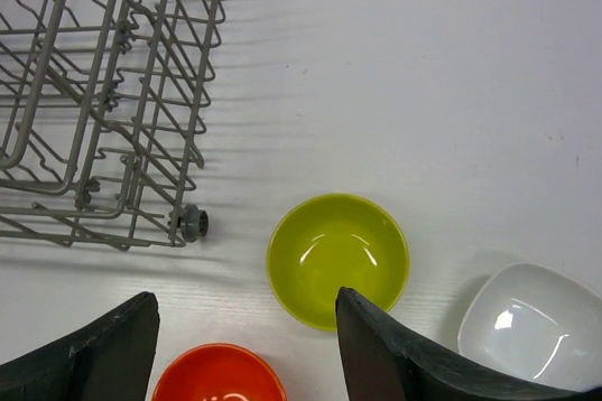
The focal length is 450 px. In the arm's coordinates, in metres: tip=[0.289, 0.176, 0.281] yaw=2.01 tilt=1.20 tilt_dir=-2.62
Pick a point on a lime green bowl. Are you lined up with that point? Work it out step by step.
Lime green bowl: pixel (339, 241)
Spot straight below the gripper: (317, 354)
Gap right in the image ≈ 0.026 m
Gap up in the image ≈ 0.097 m
Image right, in the arm's axes = (cos(yaw), sin(yaw)) = (cos(2.01), sin(2.01)) = (-0.425, 0.905)
Image up, in the arm's axes = (-sin(yaw), cos(yaw)) = (-0.905, -0.425)
Move = gap right × image right + gap up × image up = 0.026 × (-0.425, 0.905) + 0.097 × (-0.905, -0.425) = (-0.099, -0.018) m
Target = tip + move = (0.289, 0.176) + (-0.099, -0.018) = (0.190, 0.158) m
Length of the move = √((-0.099)² + (-0.018)²) = 0.101 m
Lined up (within 0.02 m)? 0.101 ≥ 0.02, so no
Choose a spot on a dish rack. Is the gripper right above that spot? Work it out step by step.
Dish rack: pixel (54, 123)
Spot straight below the gripper: (317, 354)
Gap right in the image ≈ -0.275 m
Gap up in the image ≈ 0.252 m
Image right, in the arm's axes = (cos(yaw), sin(yaw)) = (cos(2.01), sin(2.01)) = (-0.425, 0.905)
Image up, in the arm's axes = (-sin(yaw), cos(yaw)) = (-0.905, -0.425)
Move = gap right × image right + gap up × image up = -0.275 × (-0.425, 0.905) + 0.252 × (-0.905, -0.425) = (-0.111, -0.356) m
Target = tip + move = (0.289, 0.176) + (-0.111, -0.356) = (0.178, -0.180) m
Length of the move = √((-0.111)² + (-0.356)²) = 0.373 m
Lined up (within 0.02 m)? 0.373 ≥ 0.02, so no
